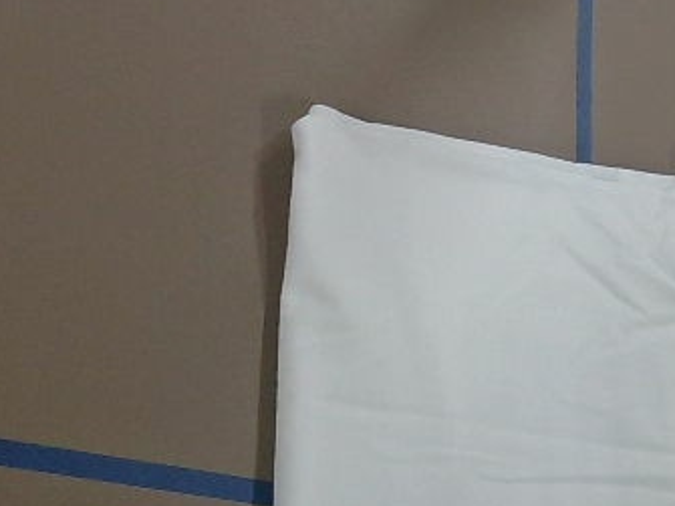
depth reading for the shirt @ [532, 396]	0.462 m
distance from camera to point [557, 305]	0.485 m
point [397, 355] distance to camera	0.442 m
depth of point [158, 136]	0.429 m
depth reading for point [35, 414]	0.376 m
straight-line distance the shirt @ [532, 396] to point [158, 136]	0.219 m
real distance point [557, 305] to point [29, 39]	0.289 m
